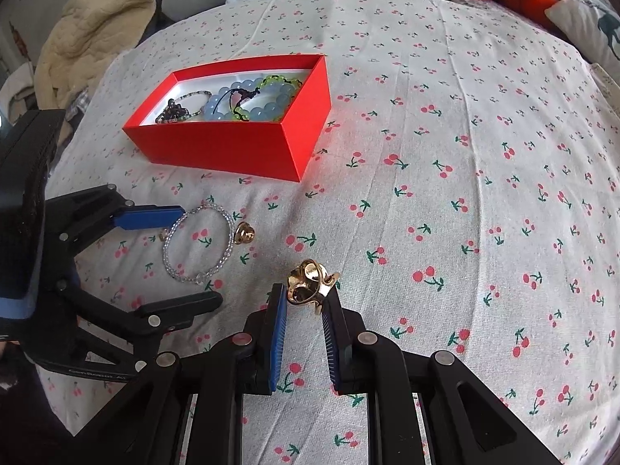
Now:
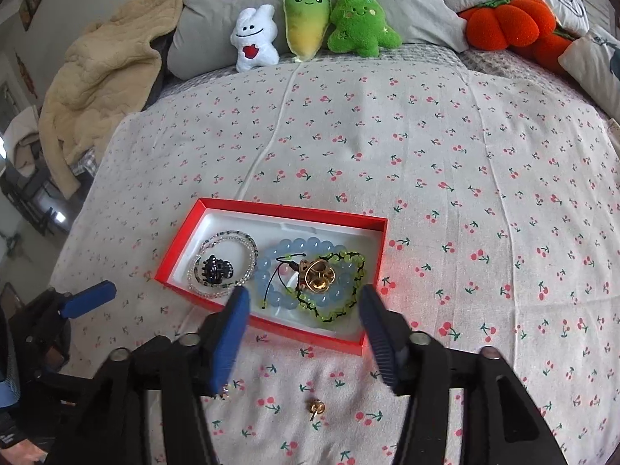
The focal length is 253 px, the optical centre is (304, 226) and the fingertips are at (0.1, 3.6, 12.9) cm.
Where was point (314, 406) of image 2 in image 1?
[244, 233]
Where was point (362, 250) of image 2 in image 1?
[301, 81]
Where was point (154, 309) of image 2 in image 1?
[119, 174]
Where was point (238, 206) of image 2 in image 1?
[203, 71]
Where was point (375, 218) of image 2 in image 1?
[313, 55]
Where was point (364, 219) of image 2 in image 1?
[304, 57]
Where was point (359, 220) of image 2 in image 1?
[300, 59]
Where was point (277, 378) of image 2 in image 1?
[213, 208]
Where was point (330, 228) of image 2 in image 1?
[275, 71]
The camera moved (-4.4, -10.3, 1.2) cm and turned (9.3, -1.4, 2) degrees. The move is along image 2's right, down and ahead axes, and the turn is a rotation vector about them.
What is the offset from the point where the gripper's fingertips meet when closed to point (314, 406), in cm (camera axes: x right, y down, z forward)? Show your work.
Match in image 1: (244, 233)
Lens distortion: too large to triangulate
Estimated depth ≈ 15.6 cm
Right of the camera ≈ 0.7 cm
Down from the camera ≈ 13.6 cm
Offset = (right, down, depth) - fingertips = (0.7, 13.6, 15.6) - (0.1, 3.6, 12.9) = (0.6, 10.0, 2.7) cm
Between the fingers? no
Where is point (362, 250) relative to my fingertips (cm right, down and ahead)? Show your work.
Match in image 1: (301, 81)
Lens distortion: too large to triangulate
Estimated depth ≈ 18.1 cm
Right of the camera ≈ 4.3 cm
Down from the camera ≈ 1.8 cm
Offset = (right, down, depth) - fingertips = (4.3, 1.8, 18.1) - (0.1, 3.6, 12.9) = (4.2, -1.8, 5.2) cm
Between the fingers? no
